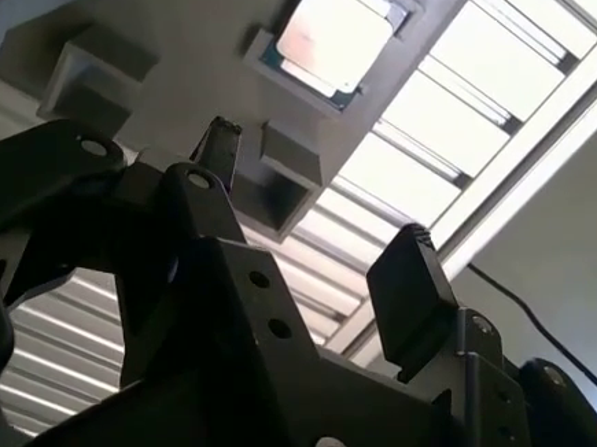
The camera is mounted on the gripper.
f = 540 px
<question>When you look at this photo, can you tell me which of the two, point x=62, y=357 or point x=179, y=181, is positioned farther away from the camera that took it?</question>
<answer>Point x=62, y=357</answer>
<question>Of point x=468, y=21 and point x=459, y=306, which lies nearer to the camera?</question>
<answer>Point x=459, y=306</answer>
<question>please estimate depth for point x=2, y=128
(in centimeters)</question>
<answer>28.1 cm</answer>
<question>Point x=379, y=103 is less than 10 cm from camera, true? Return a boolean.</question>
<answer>False</answer>
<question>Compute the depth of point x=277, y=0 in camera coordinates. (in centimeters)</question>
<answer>24.5 cm</answer>
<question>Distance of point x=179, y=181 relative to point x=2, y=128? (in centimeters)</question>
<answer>22.3 cm</answer>
